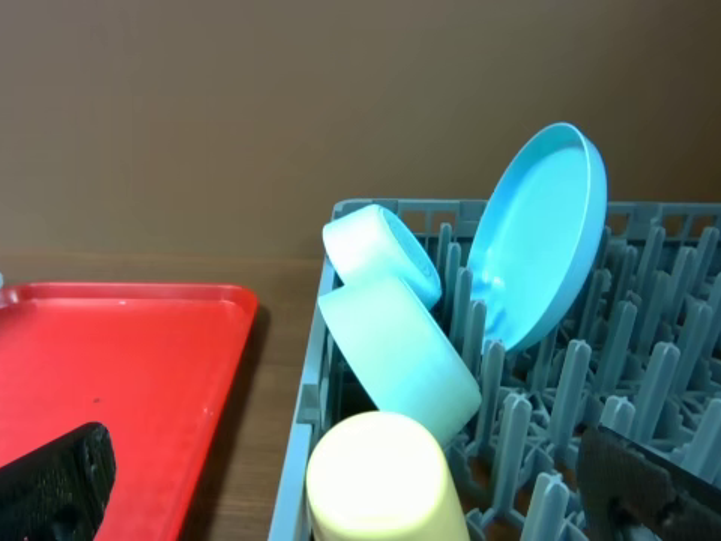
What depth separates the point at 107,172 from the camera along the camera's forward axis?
598mm

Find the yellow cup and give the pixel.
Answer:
(380,489)

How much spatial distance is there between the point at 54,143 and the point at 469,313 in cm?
54.2

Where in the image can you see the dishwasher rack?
(711, 392)

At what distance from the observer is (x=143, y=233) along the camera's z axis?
630 mm

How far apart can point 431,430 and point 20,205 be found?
632 millimetres

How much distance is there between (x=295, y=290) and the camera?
21.69 inches

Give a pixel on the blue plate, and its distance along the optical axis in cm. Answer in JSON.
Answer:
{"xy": [538, 232], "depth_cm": 41.9}

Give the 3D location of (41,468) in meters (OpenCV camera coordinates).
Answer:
(-0.048, 0.030, 0.071)

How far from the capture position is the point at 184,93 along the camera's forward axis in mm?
555

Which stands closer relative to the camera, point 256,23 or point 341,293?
point 341,293

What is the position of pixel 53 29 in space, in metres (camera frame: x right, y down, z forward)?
(-0.346, -0.272, 0.532)

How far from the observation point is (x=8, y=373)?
405 mm

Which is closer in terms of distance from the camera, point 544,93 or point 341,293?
point 341,293

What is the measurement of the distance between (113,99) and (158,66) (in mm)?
71

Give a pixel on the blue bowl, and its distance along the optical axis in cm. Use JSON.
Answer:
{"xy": [380, 256], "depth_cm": 35.8}

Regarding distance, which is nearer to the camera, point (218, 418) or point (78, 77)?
point (218, 418)

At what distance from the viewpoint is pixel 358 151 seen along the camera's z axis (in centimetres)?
57.3

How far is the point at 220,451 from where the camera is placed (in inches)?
13.24

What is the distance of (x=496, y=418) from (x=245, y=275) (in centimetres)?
35.2

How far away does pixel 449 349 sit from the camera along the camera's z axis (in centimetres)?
26.6
